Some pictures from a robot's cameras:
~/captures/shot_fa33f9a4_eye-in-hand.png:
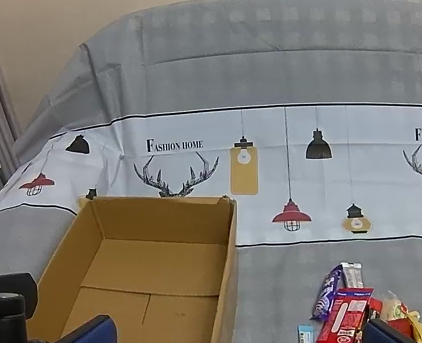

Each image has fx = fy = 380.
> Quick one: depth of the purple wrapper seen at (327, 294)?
About 57.4 cm.
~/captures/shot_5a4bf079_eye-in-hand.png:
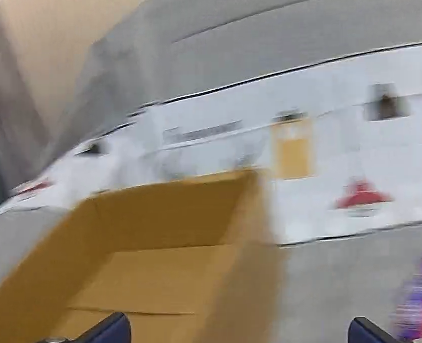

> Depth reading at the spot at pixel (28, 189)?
About 62.8 cm.
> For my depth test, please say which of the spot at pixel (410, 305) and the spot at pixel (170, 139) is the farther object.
The spot at pixel (170, 139).
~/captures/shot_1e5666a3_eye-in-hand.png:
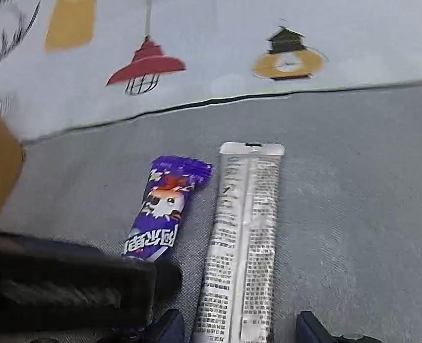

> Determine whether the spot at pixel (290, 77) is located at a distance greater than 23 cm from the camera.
Yes.
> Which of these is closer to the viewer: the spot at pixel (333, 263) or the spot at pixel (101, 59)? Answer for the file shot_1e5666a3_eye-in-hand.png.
The spot at pixel (333, 263).
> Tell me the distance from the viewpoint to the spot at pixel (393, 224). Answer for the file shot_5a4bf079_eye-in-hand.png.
About 45.6 cm.
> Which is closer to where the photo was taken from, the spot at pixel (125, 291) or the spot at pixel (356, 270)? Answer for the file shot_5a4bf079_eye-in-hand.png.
The spot at pixel (356, 270).
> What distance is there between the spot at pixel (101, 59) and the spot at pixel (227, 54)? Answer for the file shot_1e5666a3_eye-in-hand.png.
About 13.6 cm.
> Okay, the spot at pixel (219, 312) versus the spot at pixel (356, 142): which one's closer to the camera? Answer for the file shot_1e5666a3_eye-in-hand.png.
The spot at pixel (219, 312).
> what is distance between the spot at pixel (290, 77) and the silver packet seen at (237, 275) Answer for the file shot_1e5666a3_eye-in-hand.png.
About 18.8 cm.
